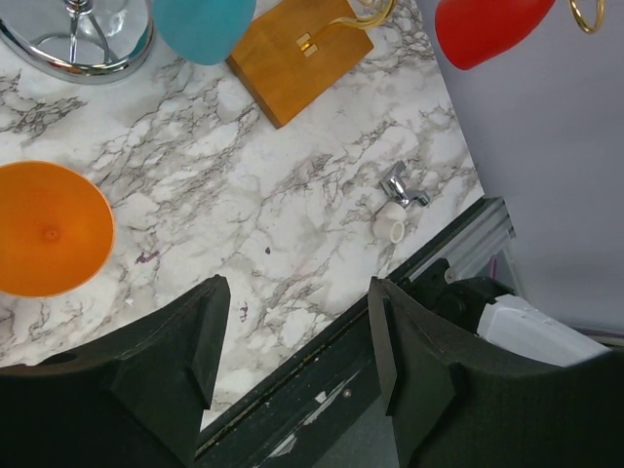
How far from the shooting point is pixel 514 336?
0.465 m

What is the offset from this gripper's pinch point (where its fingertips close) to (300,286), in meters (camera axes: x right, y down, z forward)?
(-0.013, 0.046, 0.373)

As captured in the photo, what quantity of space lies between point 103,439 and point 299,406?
0.493m

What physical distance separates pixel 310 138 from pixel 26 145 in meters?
0.324

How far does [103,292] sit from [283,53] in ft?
1.173

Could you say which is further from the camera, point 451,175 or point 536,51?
point 451,175

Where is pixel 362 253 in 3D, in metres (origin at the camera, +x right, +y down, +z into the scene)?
(0.071, 0.023, 0.580)

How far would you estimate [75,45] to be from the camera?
0.371 meters

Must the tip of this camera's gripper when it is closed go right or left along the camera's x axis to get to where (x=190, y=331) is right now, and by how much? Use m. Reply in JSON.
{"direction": "left", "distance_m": 0.028}

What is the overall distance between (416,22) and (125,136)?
0.519m

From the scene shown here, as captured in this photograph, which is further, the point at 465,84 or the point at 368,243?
the point at 465,84

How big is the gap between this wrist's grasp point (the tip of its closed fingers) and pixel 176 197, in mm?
332

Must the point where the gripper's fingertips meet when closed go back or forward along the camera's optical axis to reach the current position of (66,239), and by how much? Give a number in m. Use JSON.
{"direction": "forward", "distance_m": 0.178}

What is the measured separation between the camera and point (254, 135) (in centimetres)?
48.9

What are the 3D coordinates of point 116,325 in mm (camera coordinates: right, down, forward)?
(-211, 92, 403)

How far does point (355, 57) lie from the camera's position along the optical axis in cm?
55.3

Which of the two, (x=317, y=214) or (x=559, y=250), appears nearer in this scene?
(x=317, y=214)

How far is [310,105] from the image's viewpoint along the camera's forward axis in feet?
1.752

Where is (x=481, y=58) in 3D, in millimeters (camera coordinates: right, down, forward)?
(182, -198, 415)

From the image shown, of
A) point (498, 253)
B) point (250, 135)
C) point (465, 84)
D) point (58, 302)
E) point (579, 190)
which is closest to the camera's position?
point (58, 302)

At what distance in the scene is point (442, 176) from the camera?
2.226ft

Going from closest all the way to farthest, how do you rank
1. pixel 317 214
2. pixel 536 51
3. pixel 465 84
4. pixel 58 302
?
pixel 58 302, pixel 317 214, pixel 536 51, pixel 465 84

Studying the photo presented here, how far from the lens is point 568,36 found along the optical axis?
1.782ft

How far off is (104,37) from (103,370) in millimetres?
431

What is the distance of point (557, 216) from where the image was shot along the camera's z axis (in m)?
0.692

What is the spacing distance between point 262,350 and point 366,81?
0.425m

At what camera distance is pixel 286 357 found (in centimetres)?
50.8
